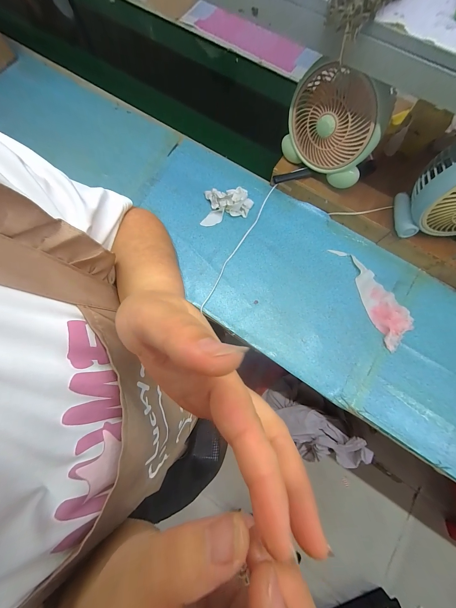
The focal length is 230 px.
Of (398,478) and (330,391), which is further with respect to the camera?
(398,478)

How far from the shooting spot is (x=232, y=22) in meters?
0.796

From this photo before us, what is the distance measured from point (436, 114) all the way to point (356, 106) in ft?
1.077

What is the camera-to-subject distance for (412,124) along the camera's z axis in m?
0.587

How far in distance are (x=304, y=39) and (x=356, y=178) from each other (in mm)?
292

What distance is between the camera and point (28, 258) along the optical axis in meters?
0.150

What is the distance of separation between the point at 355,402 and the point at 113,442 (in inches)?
21.64

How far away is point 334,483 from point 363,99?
1.514 metres

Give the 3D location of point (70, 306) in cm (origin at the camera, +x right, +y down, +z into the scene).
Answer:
(-11.6, 0.2, 16.9)

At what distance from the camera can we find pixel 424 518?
1128 millimetres

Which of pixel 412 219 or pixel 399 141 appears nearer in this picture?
pixel 412 219

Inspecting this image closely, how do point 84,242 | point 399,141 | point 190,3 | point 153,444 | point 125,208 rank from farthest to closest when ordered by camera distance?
point 190,3, point 399,141, point 125,208, point 153,444, point 84,242

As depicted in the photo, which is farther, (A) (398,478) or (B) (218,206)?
(A) (398,478)

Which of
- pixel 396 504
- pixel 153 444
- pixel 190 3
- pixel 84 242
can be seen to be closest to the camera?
pixel 84 242

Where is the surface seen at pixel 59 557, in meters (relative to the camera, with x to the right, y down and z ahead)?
(-0.109, 0.164, 0.148)

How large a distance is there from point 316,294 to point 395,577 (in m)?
1.475

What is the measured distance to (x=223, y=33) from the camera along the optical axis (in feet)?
2.829

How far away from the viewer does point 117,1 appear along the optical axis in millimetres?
936

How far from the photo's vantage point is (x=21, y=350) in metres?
0.136

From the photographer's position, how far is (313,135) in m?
0.523

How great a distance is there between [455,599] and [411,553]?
0.240 m

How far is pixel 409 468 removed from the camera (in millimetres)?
1125

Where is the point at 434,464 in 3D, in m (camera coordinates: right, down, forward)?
(0.461, 0.357, 0.509)
